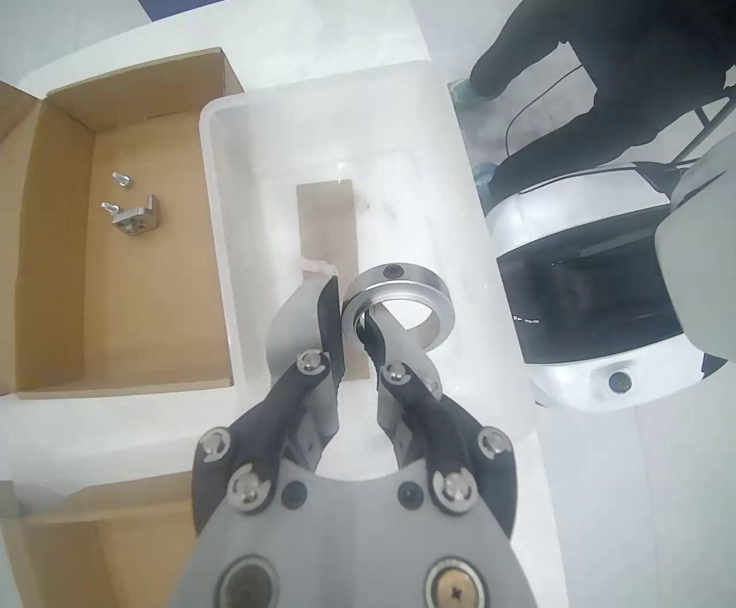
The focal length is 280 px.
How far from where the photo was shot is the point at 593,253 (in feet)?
2.133

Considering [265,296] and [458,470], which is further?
[265,296]

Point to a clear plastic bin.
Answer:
(221, 230)

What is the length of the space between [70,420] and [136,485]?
0.119 metres

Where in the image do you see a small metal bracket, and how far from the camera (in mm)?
[138, 217], 282 mm

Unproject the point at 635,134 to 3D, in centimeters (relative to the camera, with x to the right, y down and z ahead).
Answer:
(61.7, -37.7, 55.1)

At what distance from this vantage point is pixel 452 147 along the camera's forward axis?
0.221 m

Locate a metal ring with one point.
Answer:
(397, 276)

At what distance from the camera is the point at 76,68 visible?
13.30 inches

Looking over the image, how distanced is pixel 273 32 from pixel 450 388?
1.565 ft

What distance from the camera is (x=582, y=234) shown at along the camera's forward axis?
2.092 feet

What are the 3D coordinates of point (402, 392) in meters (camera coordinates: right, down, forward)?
(0.014, 0.028, 0.086)

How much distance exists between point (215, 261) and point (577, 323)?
2.537 feet

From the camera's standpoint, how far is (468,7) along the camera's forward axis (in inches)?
42.88

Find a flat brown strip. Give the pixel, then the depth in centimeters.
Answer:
[326, 217], 29.7 centimeters

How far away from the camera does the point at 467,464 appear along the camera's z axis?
0.214ft

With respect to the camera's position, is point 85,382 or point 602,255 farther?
point 602,255

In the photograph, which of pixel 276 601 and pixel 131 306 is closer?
pixel 276 601

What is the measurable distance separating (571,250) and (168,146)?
0.844 m

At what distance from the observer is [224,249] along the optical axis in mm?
204

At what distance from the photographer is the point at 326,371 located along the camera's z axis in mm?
92
